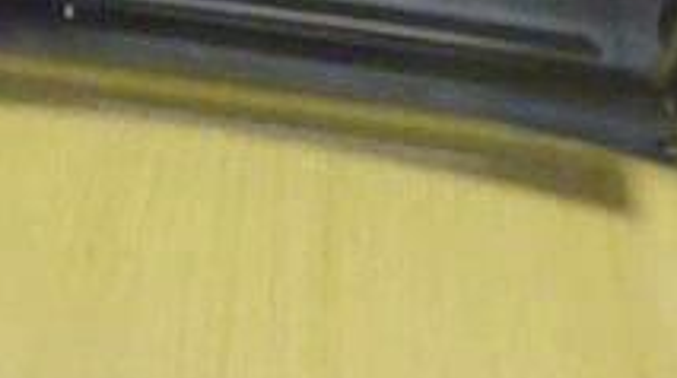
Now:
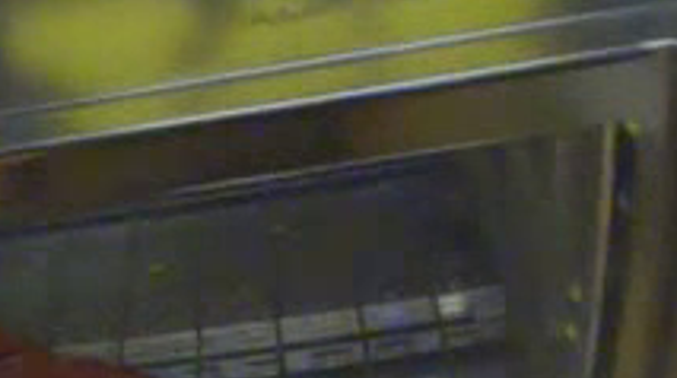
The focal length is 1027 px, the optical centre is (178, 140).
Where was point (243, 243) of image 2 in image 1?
out of view
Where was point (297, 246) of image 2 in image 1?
out of view
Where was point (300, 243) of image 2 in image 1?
out of view
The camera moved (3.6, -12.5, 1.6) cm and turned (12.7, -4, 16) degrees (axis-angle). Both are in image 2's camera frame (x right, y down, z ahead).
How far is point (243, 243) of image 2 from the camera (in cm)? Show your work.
In image 1: out of view, so can't triangulate
Estimated depth: about 34.9 cm
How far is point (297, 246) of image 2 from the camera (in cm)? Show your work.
In image 1: out of view, so can't triangulate
Estimated depth: about 34.0 cm
